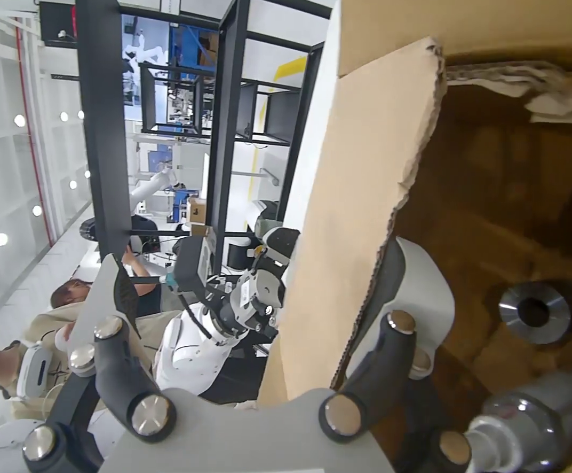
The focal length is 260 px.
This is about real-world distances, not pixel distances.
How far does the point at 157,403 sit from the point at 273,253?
11.13 inches

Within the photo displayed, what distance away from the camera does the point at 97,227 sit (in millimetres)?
646

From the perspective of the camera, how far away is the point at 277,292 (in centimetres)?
33.6

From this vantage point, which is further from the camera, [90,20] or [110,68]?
[110,68]

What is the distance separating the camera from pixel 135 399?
61mm

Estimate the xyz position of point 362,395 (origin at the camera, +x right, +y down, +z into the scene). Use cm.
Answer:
(1.8, 3.9, 6.5)

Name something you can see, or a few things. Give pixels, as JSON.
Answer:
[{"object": "metal cylinder", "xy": [533, 310]}, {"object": "greyish bottle", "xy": [528, 426]}]

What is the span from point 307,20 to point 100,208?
5.981 feet

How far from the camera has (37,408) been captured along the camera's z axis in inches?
27.02

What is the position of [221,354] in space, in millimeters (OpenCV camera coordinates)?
(-99, 183, 394)

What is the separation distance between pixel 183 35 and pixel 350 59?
125.43 inches

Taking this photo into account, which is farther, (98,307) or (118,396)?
(98,307)

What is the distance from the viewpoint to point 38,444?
56 millimetres

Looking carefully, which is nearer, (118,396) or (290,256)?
(118,396)

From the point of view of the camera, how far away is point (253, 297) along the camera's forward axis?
318 mm

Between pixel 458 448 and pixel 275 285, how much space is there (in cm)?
27.8

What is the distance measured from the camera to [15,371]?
725mm

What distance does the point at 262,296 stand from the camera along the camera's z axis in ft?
1.051
